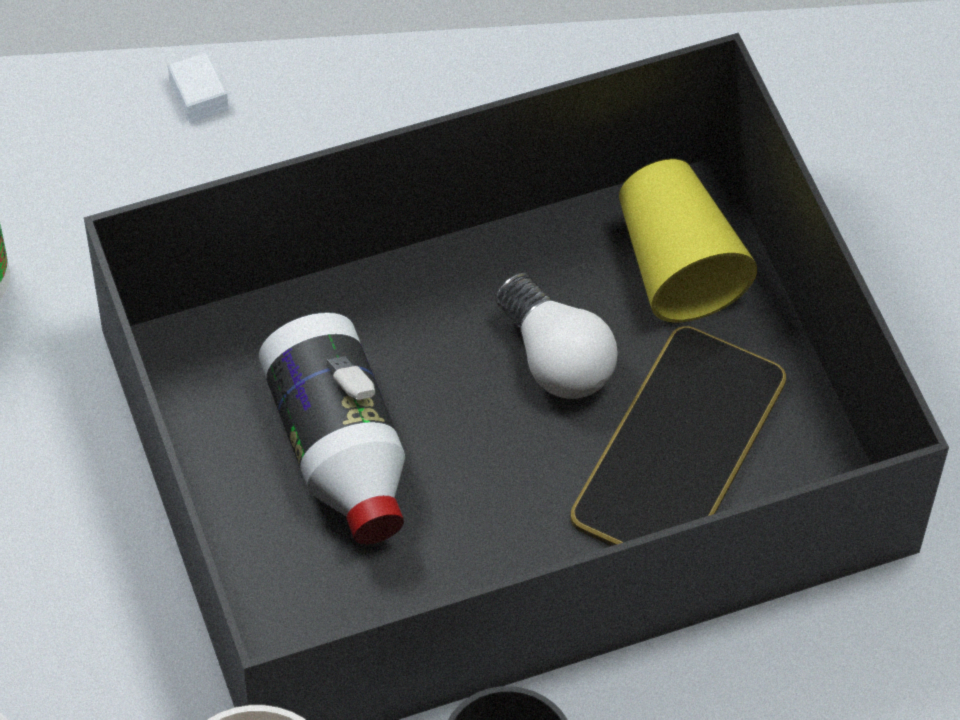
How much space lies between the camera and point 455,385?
184.3cm

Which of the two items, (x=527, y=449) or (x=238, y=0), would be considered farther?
(x=238, y=0)

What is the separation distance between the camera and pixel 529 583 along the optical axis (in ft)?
5.41

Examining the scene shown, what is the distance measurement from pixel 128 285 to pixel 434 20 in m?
1.16

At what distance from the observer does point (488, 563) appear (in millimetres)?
1781

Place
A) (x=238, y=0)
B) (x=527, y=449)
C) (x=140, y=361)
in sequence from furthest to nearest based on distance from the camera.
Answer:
(x=238, y=0) → (x=527, y=449) → (x=140, y=361)

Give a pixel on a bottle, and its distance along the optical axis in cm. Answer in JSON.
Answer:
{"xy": [336, 424], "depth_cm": 176.0}

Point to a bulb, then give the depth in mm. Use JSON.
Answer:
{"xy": [559, 340], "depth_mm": 1801}

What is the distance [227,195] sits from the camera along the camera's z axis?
5.860 ft

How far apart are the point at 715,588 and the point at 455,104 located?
1.283 ft

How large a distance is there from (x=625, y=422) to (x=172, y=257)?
0.28 metres

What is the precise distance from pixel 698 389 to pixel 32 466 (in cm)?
39.2

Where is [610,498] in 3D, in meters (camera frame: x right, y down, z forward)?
(0.075, 0.080, 1.795)

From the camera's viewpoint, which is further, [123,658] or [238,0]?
[238,0]

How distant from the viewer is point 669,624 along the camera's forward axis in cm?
175.3

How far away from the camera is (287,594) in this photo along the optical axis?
1.77 metres

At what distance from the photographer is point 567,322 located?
5.926 ft

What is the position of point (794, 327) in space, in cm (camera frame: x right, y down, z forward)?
(18.8, -1.9, 186.8)

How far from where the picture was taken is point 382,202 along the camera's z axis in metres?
1.85
